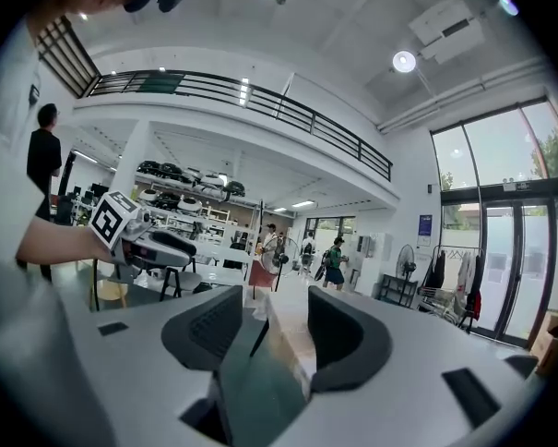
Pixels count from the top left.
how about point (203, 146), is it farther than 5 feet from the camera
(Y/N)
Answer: Y
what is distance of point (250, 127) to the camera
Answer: 5.8 feet
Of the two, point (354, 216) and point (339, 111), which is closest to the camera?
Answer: point (339, 111)
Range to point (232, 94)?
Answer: 6.0 feet
